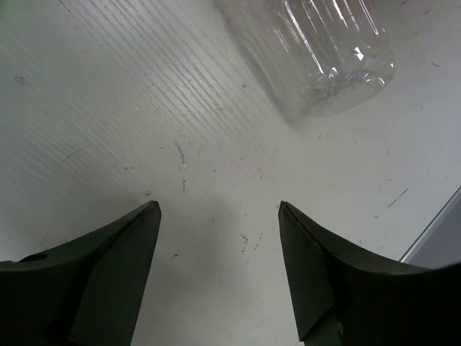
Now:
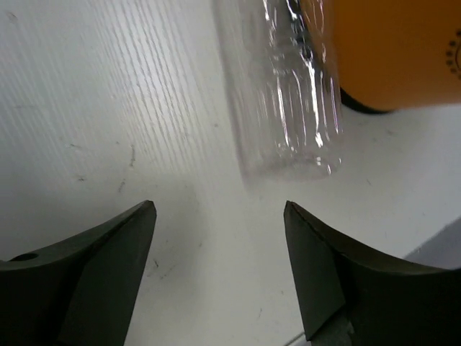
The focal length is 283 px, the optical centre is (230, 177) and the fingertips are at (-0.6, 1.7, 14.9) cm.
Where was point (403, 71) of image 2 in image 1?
out of view
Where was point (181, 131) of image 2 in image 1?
[213, 108]
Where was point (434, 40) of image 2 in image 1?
out of view
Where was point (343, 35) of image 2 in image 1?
out of view
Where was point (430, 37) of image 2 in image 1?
out of view
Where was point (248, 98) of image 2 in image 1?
[262, 41]
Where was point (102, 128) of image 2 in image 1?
[143, 141]
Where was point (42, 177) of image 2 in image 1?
[117, 206]
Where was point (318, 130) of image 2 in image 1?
[353, 42]
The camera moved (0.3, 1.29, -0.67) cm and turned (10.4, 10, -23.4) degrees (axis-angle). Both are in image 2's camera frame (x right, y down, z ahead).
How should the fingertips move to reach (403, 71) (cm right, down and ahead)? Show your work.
Same point in image 1: out of view, so can't triangulate
Depth ≈ 19.5 cm
Right of the camera ≈ 12.1 cm
Down from the camera ≈ -7.4 cm
Offset = (right, down, depth) - fingertips = (12.1, -7.4, 19.5) - (-0.6, 1.7, 14.9) = (12.7, -9.1, 4.6) cm
Between the fingers? no
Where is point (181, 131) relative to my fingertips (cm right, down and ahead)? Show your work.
Same point in image 1: (213, 108)
Lens distortion: small
Corrected for the turn = (213, 108) rotated by (-10.4, -10, 23.4) degrees = (183, 148)
Disparity in y = 148 - 131 = 17 px
Pixels from centre = 148 - 177 = -29 px
Depth = (focal length × move down - pixels from centre × move ahead) / disparity = (283 × 1.29 - (-29) × (-0.67)) / 17 = (365.07 - 19.43) / 17 = 345.64 / 17 = 20.3 cm
Right of the camera = (x - centre x) × depth / focal length = (181 - 230) × 20.3 / 283 = -3.5 cm
Down from the camera = (y - centre y) × depth / focal length = (131 - 177) × 20.3 / 283 = -3.3 cm
Offset = (right, down, depth) - fingertips = (-3.5, -3.3, 20.3) - (-0.6, 1.7, 14.9) = (-2.9, -5.0, 5.4) cm
Between the fingers? no
